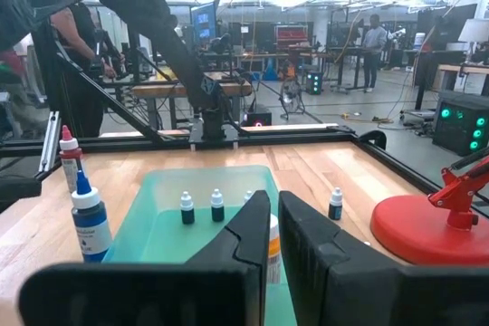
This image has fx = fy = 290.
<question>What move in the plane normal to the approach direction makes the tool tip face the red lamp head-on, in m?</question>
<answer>right by 0.224 m, down by 0.152 m</answer>
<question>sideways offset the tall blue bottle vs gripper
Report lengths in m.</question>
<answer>left by 0.161 m</answer>
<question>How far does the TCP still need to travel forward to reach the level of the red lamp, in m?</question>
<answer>0.224 m</answer>
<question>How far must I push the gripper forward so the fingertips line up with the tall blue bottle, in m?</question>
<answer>0.150 m</answer>
